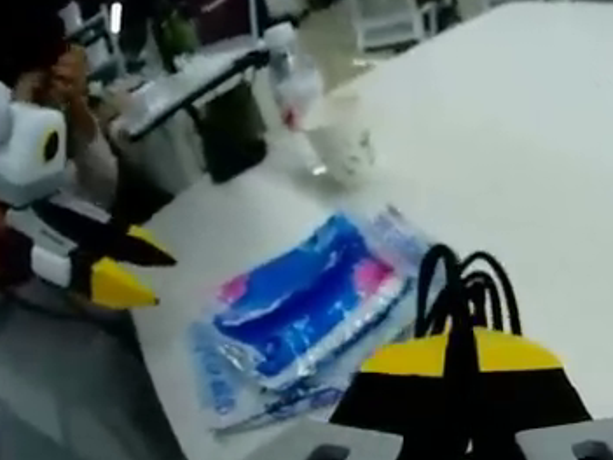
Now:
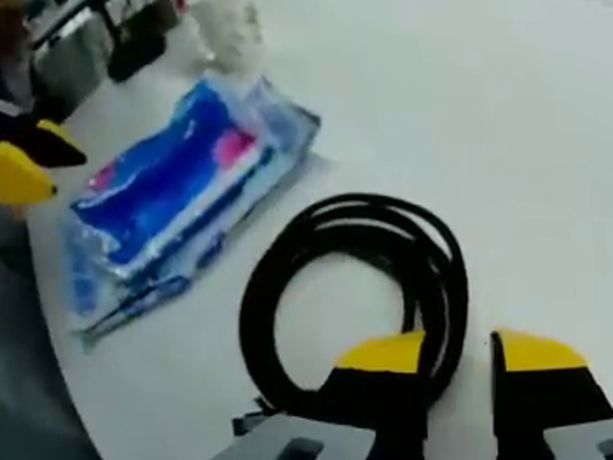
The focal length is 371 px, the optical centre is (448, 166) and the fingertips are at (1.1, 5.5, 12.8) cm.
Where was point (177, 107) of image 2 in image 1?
[313, 236]
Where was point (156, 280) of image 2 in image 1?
[306, 391]
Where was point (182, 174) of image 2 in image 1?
[323, 296]
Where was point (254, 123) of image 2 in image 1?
[392, 255]
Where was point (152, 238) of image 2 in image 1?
[300, 355]
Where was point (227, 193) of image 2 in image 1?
[374, 319]
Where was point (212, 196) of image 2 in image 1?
[359, 321]
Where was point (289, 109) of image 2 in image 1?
[425, 242]
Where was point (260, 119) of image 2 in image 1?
[398, 251]
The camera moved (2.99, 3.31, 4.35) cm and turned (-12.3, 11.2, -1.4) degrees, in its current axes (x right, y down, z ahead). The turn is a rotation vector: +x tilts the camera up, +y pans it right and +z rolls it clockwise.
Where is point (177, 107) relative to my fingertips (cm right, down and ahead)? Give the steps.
Match in image 1: (313, 236)
Lens distortion: too large to triangulate
Depth by eye ≈ 18.5 cm
Right of the camera ≈ -17.0 cm
Down from the camera ≈ -3.7 cm
From the fingertips = (right, down, depth) - fingertips = (-17.0, -3.7, 18.5) - (1.1, 5.5, 12.8) = (-18.1, -9.2, 5.7) cm
Would the fingertips close on that exact spot? no
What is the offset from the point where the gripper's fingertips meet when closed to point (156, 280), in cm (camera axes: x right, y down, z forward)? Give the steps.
Match in image 1: (306, 391)
Lens distortion: too large to triangulate
Depth by eye ≈ 14.6 cm
Right of the camera ≈ -15.7 cm
Down from the camera ≈ 6.1 cm
From the fingertips = (right, down, depth) - fingertips = (-15.7, 6.1, 14.6) - (1.1, 5.5, 12.8) = (-16.8, 0.6, 1.8) cm
Would the fingertips close on that exact spot? no
